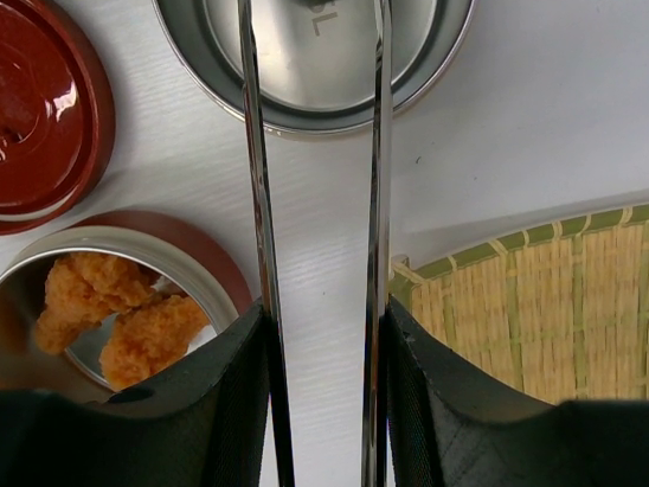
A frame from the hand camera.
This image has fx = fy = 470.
Suppose someone pokes the red lid at (37, 113) so it slides left in the picture; does it go away from the centre or toward the centre of the frame? Format: JSON
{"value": "away from the centre"}
To keep clear of the red lid at (37, 113), should the operator jog the gripper to the left or right, as seen in the camera image? Format: JSON
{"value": "right"}
